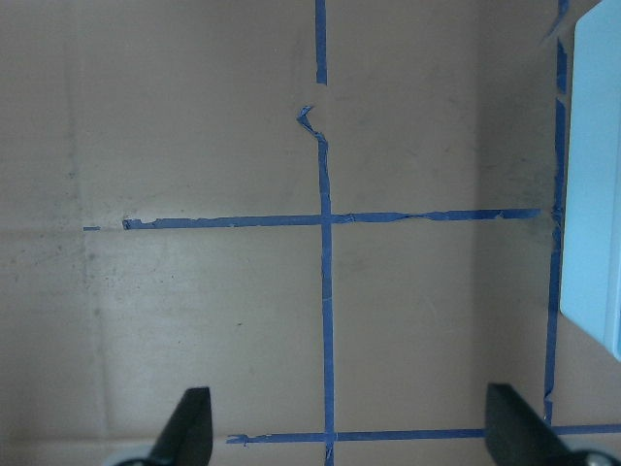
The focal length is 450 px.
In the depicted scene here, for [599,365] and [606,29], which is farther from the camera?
[599,365]

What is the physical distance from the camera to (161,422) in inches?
19.45

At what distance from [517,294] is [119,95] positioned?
1.500ft

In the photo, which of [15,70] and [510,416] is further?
[15,70]

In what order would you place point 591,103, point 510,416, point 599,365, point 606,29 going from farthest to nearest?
point 599,365, point 591,103, point 606,29, point 510,416

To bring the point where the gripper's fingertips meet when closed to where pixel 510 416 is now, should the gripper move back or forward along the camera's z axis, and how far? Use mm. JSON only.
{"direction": "back", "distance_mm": 33}

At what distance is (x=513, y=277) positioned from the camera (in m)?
0.471

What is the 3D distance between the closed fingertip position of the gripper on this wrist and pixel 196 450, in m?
0.055

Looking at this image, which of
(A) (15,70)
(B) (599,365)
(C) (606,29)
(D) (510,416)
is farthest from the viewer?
(B) (599,365)

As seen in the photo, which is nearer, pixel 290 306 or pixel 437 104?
pixel 437 104

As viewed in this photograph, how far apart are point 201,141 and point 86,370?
0.914ft

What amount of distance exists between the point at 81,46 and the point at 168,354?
1.075 feet

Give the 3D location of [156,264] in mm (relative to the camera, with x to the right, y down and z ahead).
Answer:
(-168, 36, 471)

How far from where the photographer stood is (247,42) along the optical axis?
1.444ft

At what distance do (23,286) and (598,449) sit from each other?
0.652 meters

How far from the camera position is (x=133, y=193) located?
46.1cm

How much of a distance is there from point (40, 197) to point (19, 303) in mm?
117

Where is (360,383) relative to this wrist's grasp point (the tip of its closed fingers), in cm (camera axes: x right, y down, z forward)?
(3.7, 10.7, 32.8)

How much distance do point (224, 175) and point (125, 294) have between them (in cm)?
16.6

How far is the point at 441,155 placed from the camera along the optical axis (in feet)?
1.490

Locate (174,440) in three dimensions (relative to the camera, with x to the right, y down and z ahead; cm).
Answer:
(-3.6, 5.3, 11.3)

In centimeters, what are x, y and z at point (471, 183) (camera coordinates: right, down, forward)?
(15.8, -4.8, 45.8)

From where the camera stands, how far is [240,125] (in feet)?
1.480

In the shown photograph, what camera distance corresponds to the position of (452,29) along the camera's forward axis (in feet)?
1.436

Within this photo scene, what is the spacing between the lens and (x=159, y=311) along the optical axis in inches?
18.79

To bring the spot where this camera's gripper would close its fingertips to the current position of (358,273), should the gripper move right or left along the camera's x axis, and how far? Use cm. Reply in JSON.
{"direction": "right", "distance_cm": 3.3}

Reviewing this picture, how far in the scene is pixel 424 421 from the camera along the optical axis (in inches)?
19.41
